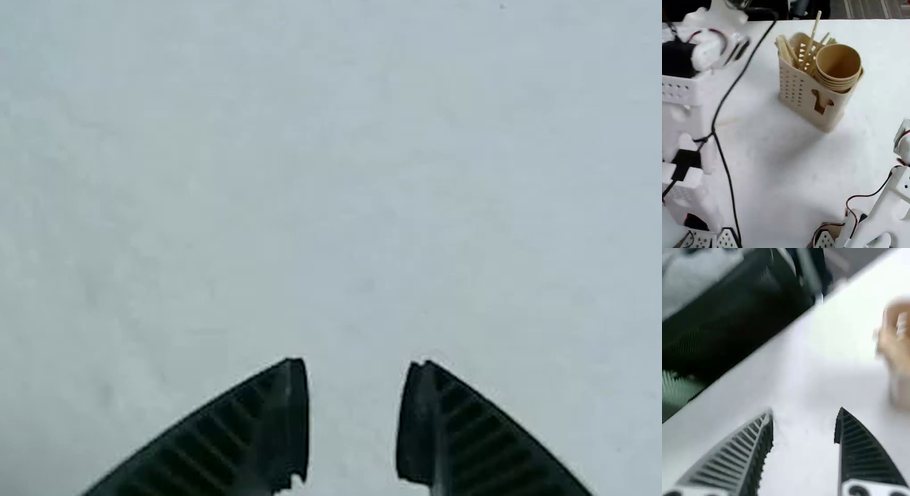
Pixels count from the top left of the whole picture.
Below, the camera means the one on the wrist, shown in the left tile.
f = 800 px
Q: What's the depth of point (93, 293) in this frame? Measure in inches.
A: about 10.7in
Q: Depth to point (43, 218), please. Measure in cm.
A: about 28.1cm
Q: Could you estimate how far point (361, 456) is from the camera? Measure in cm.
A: about 25.7cm
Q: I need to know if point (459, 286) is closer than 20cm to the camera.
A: no
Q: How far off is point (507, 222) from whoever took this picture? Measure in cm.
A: about 29.0cm
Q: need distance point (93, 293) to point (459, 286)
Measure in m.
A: about 0.125m
